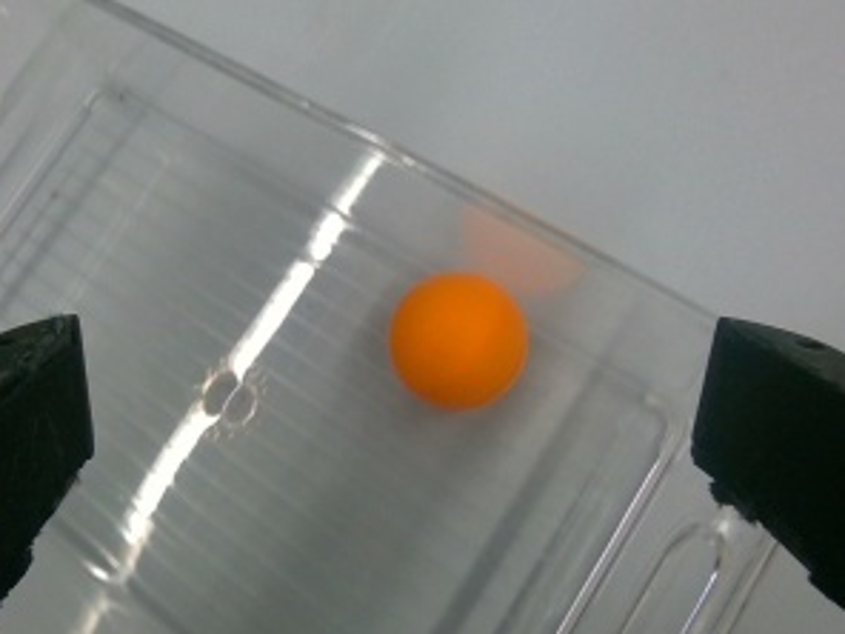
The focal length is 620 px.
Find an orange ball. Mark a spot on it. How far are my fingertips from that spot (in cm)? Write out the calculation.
Where the fingertips would meet: pixel (389, 338), depth ≈ 11.4 cm
Orange ball: pixel (455, 338), depth ≈ 17.1 cm
Ahead = object depth - fingertip depth = 17.1 - 11.4 = 5.7 cm
Right of the fingertips ≈ 2.3 cm
Down from the fingertips ≈ 0.4 cm
Total distance = √(ahead² + right² + down²) = √(5.7² + 2.3² + 0.4²) = 6.2 cm
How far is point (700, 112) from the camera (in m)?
0.213
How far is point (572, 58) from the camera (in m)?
0.227
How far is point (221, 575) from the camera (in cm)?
21.0
